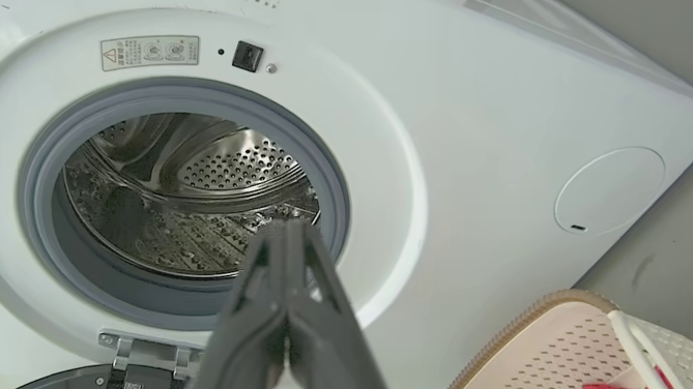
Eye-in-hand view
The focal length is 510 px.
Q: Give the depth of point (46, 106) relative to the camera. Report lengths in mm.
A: approx. 420mm
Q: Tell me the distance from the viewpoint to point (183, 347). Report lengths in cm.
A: approx. 64.2cm
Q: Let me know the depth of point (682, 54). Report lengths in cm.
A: approx. 63.7cm
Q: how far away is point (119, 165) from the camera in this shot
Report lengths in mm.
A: approx. 889mm
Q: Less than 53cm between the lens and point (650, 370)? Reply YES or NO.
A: YES
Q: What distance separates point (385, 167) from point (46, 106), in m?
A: approx. 0.319m
